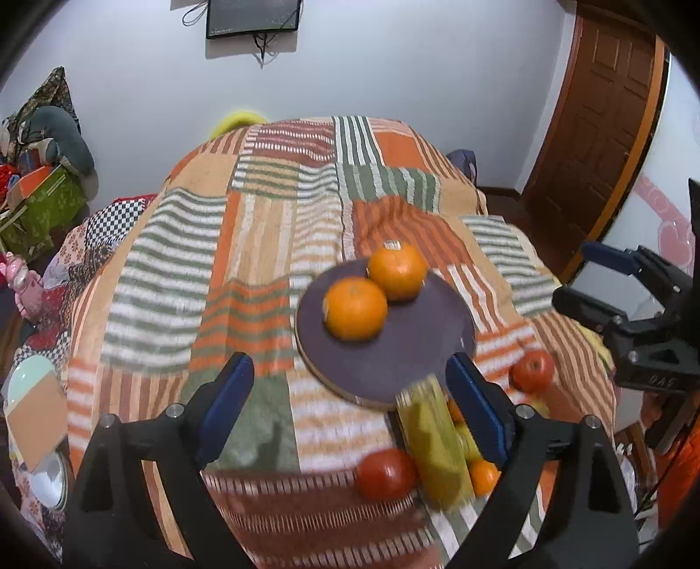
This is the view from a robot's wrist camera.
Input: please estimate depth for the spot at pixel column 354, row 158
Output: 52.5 cm.
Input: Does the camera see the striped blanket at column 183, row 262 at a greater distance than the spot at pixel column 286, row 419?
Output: Yes.
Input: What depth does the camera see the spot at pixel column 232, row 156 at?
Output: 43.2 cm.
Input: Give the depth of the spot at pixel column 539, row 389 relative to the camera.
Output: 22.0 cm.
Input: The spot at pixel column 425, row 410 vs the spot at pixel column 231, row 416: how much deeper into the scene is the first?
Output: 7.6 cm.
